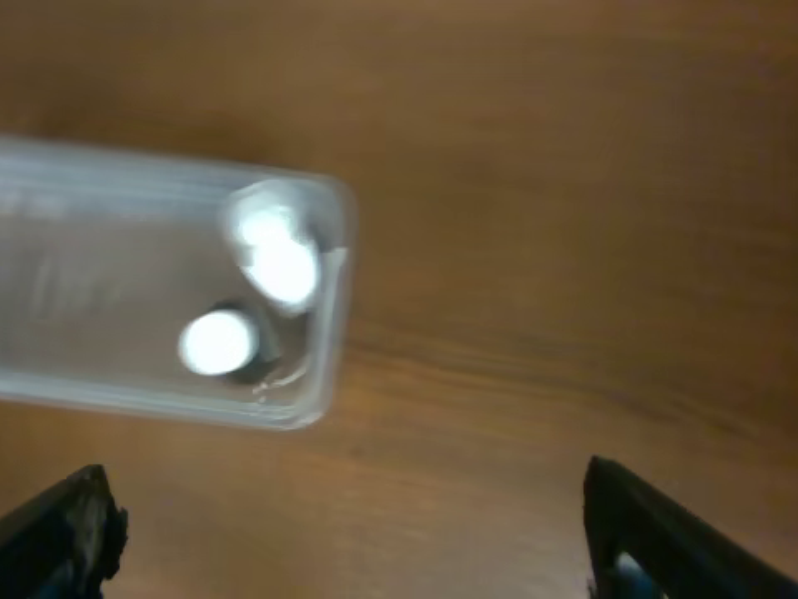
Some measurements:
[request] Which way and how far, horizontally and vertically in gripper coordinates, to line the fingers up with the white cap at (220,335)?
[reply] left 0.054 m, then down 0.058 m
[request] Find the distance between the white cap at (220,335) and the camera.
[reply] 0.269 m
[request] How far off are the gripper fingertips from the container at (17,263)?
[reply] 0.374 m
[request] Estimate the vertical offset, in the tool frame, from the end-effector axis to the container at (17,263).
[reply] down 0.068 m
